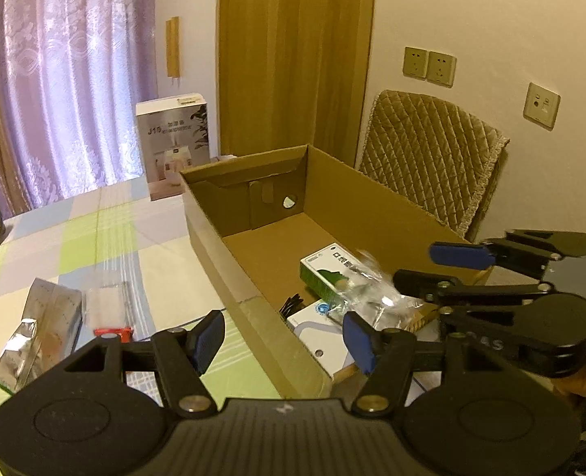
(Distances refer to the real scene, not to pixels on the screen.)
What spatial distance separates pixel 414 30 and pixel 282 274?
0.771m

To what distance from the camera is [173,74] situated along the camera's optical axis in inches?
34.07

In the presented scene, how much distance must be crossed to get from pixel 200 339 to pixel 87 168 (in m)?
1.523

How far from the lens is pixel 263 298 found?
211 millimetres

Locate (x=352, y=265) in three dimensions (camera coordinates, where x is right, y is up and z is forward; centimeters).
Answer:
(6.9, -3.1, 35.1)

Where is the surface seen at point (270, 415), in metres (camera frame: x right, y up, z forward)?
(-0.004, -0.037, 0.055)

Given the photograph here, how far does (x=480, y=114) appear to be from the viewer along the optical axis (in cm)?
61.3

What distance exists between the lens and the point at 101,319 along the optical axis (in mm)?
324

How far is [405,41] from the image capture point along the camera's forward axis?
702 mm

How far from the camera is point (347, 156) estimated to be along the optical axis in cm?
101.6

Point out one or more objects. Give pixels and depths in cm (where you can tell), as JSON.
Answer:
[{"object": "cardboard box", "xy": [225, 244]}, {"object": "worktop", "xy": [87, 236], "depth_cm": 45.5}]

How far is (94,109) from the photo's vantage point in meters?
1.085

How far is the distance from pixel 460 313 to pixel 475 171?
624mm

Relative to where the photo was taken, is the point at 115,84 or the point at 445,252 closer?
the point at 445,252

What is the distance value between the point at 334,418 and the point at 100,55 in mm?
1509

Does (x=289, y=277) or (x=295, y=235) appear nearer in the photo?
(x=289, y=277)

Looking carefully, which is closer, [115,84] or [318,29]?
[318,29]

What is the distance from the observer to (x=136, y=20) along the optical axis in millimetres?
964
